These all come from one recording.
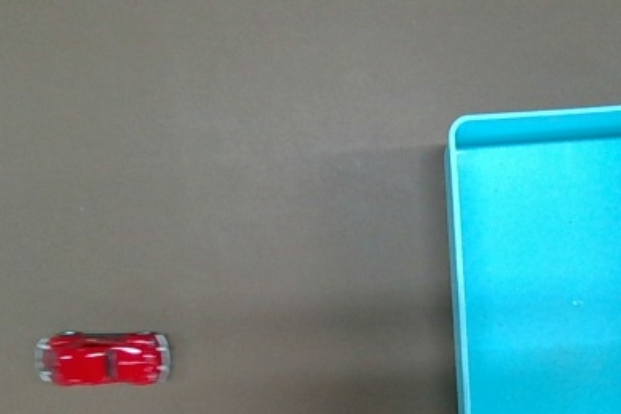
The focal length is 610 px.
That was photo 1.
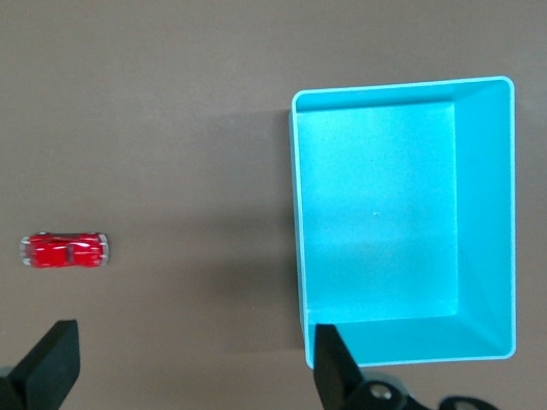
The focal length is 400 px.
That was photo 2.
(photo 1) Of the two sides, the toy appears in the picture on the left.
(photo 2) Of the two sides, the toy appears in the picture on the left.
